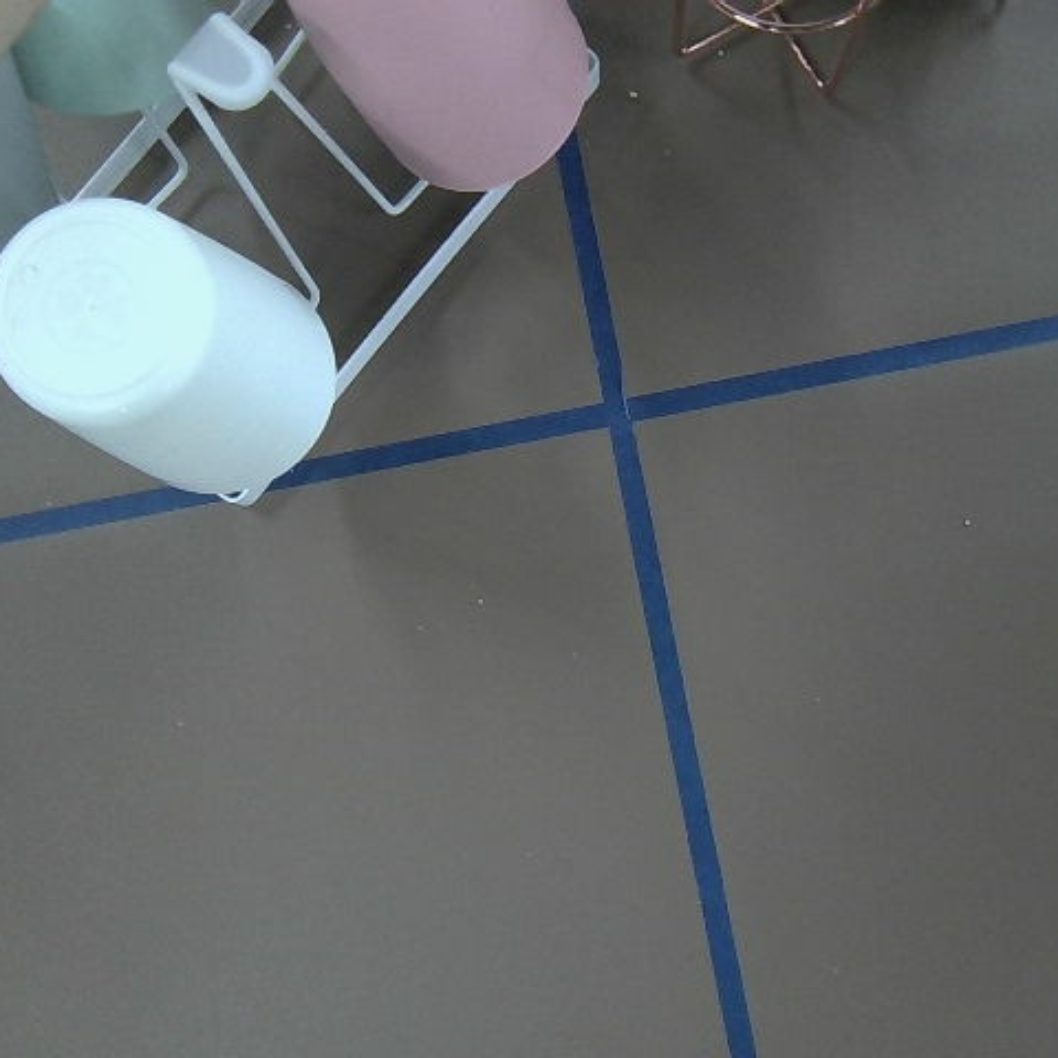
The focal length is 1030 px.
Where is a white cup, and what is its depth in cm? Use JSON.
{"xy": [133, 329], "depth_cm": 24.6}
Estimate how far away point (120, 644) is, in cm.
40.4
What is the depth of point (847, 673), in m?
0.398
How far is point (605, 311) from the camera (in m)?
0.409
